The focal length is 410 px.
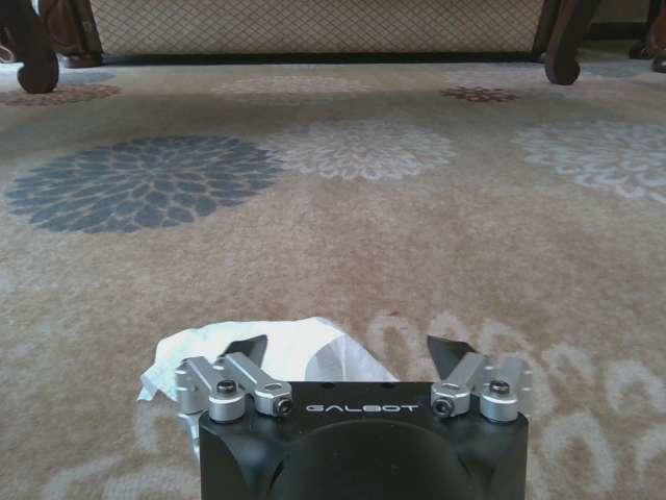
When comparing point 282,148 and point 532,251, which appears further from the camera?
point 282,148

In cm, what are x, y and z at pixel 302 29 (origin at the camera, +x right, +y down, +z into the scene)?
(-9.4, -82.2, 149.5)

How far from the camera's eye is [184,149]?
69.7 centimetres

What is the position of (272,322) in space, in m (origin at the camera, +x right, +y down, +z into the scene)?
(-0.042, 0.052, 0.305)

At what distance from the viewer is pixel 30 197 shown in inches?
20.98

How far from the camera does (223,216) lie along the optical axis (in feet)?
1.59

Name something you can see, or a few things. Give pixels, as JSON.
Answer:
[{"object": "paper", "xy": [273, 352]}]

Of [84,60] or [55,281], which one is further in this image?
[84,60]

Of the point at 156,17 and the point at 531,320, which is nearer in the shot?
the point at 531,320

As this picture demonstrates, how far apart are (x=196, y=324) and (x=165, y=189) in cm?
29.5

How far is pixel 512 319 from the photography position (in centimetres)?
33.2

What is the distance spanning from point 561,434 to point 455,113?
2.637 feet

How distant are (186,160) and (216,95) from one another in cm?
51.6

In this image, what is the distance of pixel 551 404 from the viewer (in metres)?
0.26

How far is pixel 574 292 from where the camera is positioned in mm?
362

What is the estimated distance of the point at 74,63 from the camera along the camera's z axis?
4.819 ft

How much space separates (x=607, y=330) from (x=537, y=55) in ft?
5.49

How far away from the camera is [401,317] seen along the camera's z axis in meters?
0.34
